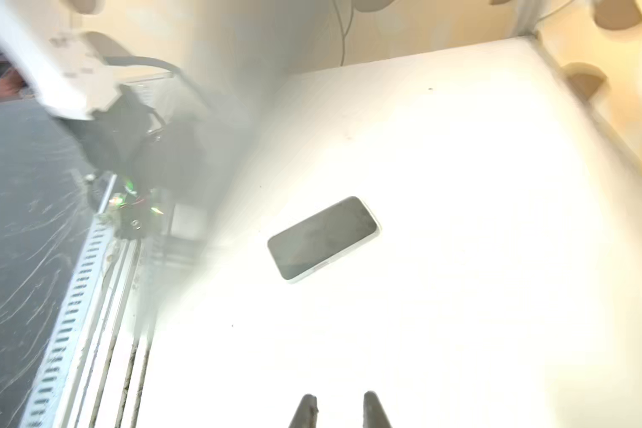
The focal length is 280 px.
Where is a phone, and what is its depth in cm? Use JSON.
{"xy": [301, 248], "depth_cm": 39.2}
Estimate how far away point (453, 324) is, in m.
0.336
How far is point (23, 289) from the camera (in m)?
0.393
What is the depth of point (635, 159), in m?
0.450
